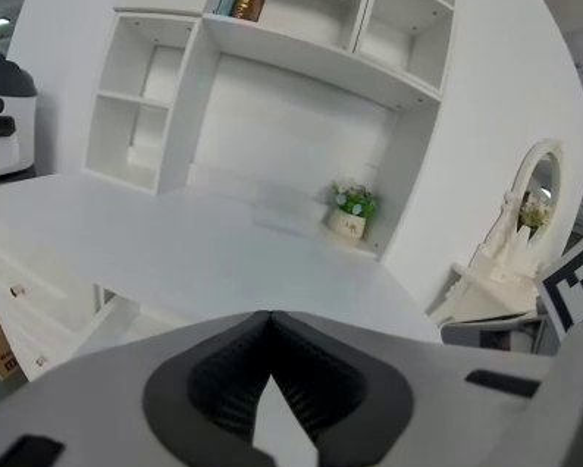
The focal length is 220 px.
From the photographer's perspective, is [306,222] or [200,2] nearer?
[200,2]

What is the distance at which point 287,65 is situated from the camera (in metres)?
0.610

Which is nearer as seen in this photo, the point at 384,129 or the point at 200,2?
the point at 200,2

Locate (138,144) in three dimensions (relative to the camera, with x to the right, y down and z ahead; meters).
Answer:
(-0.590, -0.336, 0.698)

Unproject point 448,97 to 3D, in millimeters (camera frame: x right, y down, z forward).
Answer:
(651, -522, 708)

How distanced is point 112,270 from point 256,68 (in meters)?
0.751

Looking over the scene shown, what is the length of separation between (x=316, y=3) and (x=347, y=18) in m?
0.155

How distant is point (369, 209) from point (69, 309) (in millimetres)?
800

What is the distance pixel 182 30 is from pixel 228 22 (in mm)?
162

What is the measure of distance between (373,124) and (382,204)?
0.991 ft

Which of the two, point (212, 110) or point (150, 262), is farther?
point (212, 110)

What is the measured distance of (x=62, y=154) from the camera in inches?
26.18

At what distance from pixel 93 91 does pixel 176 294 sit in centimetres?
64.5

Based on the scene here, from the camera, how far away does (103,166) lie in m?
0.555

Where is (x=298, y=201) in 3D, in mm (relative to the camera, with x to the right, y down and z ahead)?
(28, -117, 819)

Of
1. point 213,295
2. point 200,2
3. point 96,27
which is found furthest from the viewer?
point 96,27

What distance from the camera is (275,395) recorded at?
0.320 metres

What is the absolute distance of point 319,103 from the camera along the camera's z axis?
2.305 feet

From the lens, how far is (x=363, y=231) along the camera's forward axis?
0.813 m

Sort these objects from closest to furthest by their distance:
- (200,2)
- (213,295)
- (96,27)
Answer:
(213,295), (200,2), (96,27)

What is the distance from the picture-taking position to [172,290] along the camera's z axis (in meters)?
0.280

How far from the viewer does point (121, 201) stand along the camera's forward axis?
0.440 metres

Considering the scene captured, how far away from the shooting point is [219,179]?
767mm
